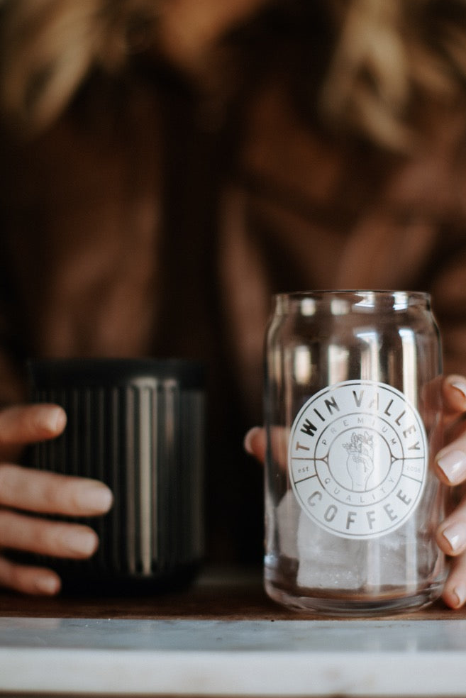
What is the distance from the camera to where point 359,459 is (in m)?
0.40

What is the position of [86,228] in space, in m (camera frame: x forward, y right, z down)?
(0.91, -0.17, -0.14)

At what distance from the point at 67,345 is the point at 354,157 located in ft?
1.31

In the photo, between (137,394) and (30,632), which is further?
(137,394)

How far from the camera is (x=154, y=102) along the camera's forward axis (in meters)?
0.91

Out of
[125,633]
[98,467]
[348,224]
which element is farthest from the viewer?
[348,224]

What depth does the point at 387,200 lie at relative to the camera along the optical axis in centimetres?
89

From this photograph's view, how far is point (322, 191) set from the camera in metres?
0.89

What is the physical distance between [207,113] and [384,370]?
0.57 meters

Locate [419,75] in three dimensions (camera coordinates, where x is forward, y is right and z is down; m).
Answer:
(0.91, 0.22, -0.33)

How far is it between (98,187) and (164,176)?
0.08 m

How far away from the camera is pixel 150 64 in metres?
0.92

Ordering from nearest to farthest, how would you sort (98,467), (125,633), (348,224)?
(125,633) → (98,467) → (348,224)

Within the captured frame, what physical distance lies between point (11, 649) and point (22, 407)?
0.17 m

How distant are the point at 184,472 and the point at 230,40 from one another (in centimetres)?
59

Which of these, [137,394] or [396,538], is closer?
[396,538]

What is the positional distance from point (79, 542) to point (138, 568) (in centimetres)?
4

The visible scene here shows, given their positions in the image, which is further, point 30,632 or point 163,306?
point 163,306

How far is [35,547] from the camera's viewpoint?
0.50m

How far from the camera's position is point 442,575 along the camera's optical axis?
1.49ft

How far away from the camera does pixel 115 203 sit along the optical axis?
905mm

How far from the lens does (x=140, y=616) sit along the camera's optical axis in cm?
45

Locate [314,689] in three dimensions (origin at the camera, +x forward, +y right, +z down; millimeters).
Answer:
(363, 38, 158)
